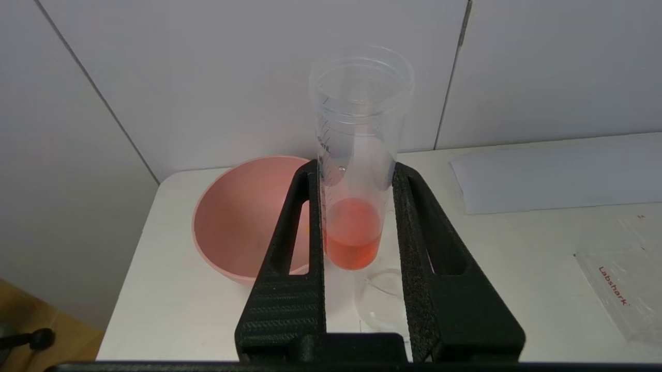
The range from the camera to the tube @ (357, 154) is 11 centimeters.
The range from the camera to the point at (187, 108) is 39 centimeters.
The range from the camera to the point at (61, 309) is 79 centimeters.
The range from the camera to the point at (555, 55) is 37 centimeters.
